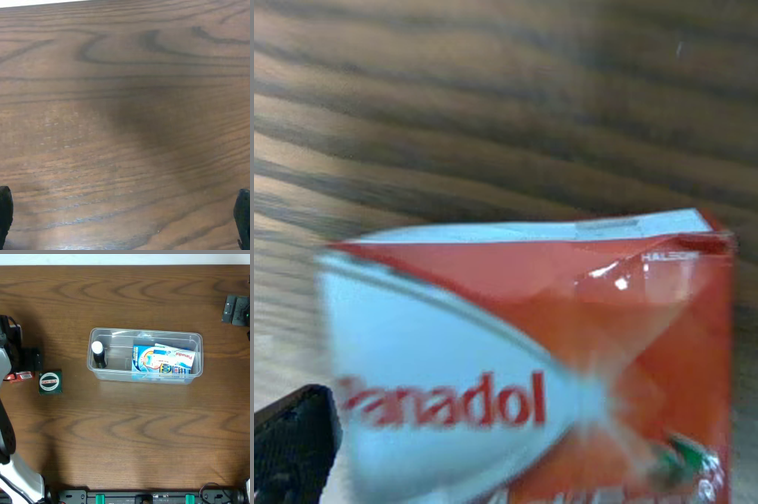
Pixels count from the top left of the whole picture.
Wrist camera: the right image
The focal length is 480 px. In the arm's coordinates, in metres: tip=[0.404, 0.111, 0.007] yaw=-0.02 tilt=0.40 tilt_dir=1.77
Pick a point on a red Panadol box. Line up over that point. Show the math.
Red Panadol box: pixel (551, 370)
Where the gripper would land: (549, 408)
Error right in the image ≈ 0.003 m
Error up in the image ≈ 0.014 m
Image right, in the arm's axes = (cos(yaw), sin(yaw)) = (cos(-0.02), sin(-0.02)) = (1.000, -0.020)
Image up, in the arm's axes = (-sin(yaw), cos(yaw)) = (0.020, 1.000)
Move = error right × image right + error up × image up = 0.003 × (1.000, -0.020) + 0.014 × (0.020, 1.000) = (0.003, 0.014) m
New position = tip + move = (0.404, 0.111) + (0.003, 0.014) = (0.407, 0.125) m
Distance to move = √(0.003² + 0.014²) = 0.014 m
Lined up before moving (within 0.02 m)? 0.014 < 0.02, so yes
